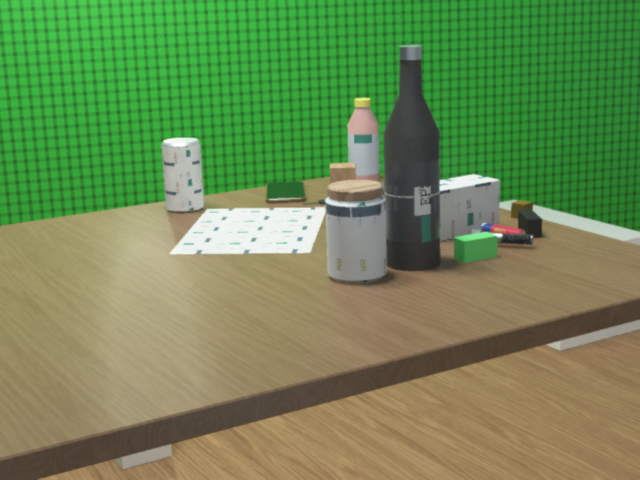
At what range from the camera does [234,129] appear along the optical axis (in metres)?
4.105

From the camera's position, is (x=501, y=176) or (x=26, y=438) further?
(x=501, y=176)

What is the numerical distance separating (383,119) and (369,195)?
2.863 metres

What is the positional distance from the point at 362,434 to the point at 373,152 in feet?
3.988

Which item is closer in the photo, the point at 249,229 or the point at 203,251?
the point at 203,251

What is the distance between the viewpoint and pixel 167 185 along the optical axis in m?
1.891

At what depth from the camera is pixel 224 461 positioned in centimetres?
293.7

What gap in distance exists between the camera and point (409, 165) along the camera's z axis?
1.466m

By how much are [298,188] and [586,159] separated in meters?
2.765

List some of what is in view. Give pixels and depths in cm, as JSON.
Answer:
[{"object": "box", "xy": [467, 205], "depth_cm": 166.4}, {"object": "bottle", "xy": [364, 141], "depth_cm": 207.4}]

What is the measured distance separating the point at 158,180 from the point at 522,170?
1.476m

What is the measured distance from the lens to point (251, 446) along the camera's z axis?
118.94 inches

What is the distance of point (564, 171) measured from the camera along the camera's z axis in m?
4.520

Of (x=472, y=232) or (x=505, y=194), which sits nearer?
(x=472, y=232)

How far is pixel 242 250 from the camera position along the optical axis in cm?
164.0

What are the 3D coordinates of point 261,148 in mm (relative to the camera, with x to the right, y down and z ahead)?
(-221, -345, 4150)

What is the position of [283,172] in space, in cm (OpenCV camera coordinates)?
(-13.9, -25.8, 419.6)

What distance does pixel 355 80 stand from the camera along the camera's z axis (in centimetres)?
418.8
